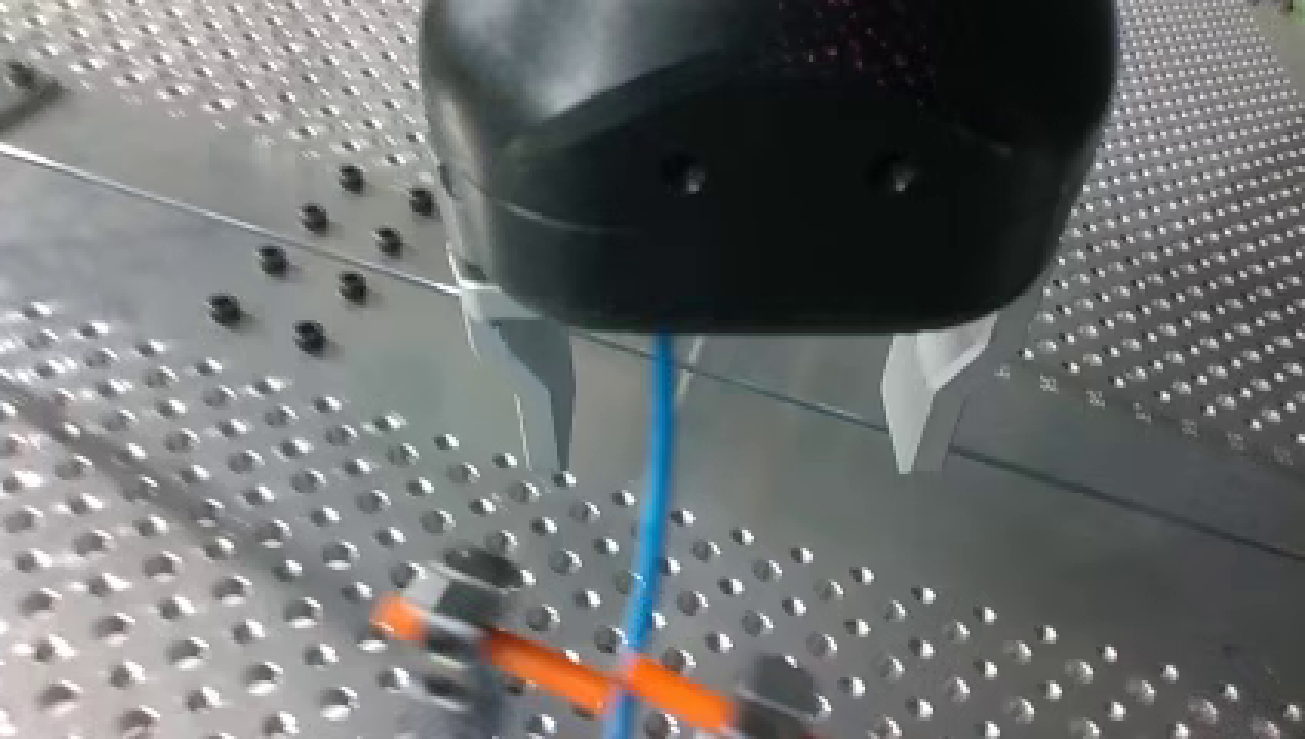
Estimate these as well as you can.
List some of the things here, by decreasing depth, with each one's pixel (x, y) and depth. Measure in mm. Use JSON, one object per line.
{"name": "black screw", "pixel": [420, 198], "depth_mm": 380}
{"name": "black screw", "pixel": [20, 72], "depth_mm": 379}
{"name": "black screw", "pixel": [349, 177], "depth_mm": 379}
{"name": "black screw", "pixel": [312, 217], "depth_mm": 357}
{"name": "black screw", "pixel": [389, 241], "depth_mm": 357}
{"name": "black screw", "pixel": [272, 260], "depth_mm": 336}
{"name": "black screw", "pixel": [352, 284], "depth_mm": 335}
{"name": "black screw", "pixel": [226, 309], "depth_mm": 315}
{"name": "black screw", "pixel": [309, 334], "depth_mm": 314}

